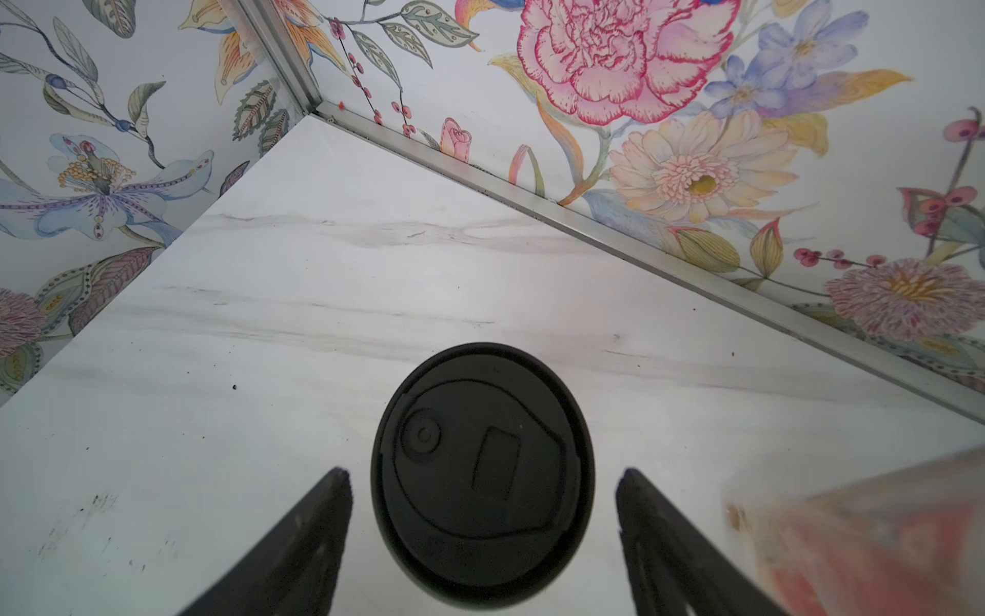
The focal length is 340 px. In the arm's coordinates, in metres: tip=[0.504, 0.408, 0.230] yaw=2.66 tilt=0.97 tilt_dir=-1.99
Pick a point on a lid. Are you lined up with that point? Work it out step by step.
Lid: pixel (481, 475)
Going straight down, the gripper lands at: (489, 493)
Error right in the image ≈ -0.003 m
Error up in the image ≈ 0.005 m
Image right, in the arm's axes = (cos(yaw), sin(yaw)) = (cos(2.66), sin(2.66)) = (-0.886, 0.463)
Image up, in the arm's axes = (-sin(yaw), cos(yaw)) = (-0.463, -0.886)
Move = error right × image right + error up × image up = -0.003 × (-0.886, 0.463) + 0.005 × (-0.463, -0.886) = (0.000, -0.006) m
Goal = tip + move = (0.504, 0.408) + (0.000, -0.006) = (0.504, 0.402) m
Distance to move = √(0.000² + (-0.006)²) = 0.006 m
Lined up (within 0.02 m)? 0.006 < 0.02, so yes
